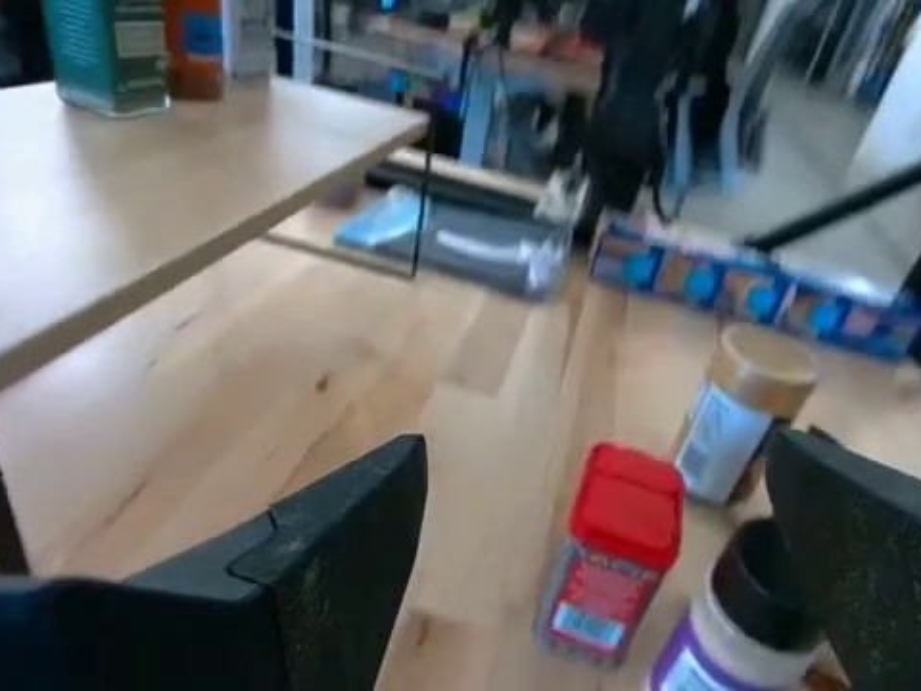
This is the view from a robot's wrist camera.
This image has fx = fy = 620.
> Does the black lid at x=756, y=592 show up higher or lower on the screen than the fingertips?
Lower.
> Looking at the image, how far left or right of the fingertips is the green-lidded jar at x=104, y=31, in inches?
9.4 inches left.
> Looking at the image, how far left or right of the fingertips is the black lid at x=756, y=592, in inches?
2.6 inches right.
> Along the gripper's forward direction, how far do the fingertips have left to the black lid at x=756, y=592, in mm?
75 millimetres.
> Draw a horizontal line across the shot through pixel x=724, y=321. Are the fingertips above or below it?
Below.
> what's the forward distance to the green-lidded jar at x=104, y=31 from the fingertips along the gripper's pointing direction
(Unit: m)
0.266 metres.
